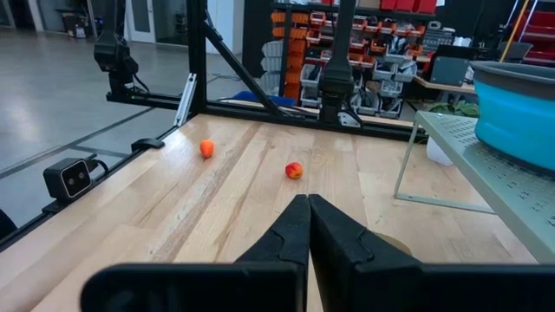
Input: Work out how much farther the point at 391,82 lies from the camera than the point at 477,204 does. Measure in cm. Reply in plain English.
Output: Relative to the point at 477,204, the point at 391,82 is further back by 170.7 cm.
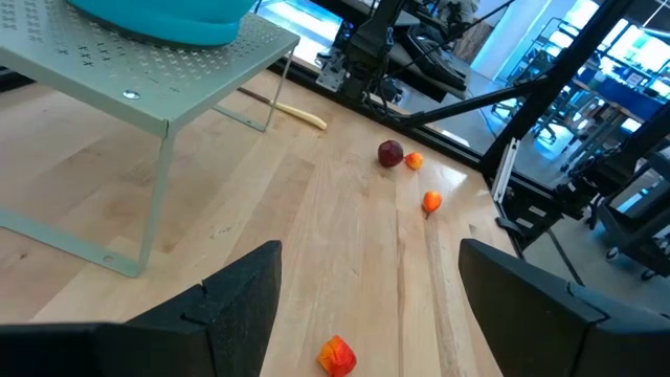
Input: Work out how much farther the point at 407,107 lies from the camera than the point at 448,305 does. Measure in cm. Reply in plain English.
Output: Relative to the point at 448,305, the point at 407,107 is further back by 61.5 cm.
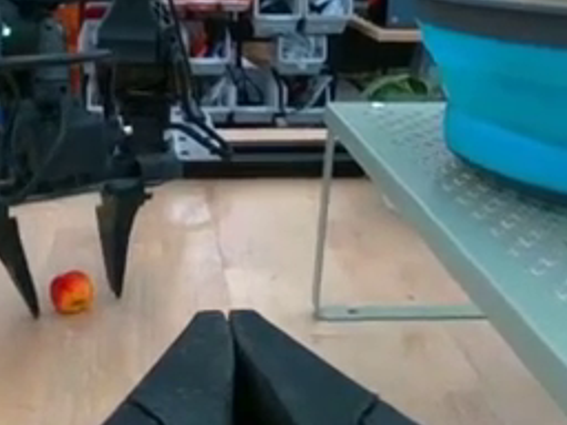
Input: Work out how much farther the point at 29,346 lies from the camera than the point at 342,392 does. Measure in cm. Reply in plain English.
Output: Relative to the point at 342,392, the point at 29,346 is further back by 36.7 cm.
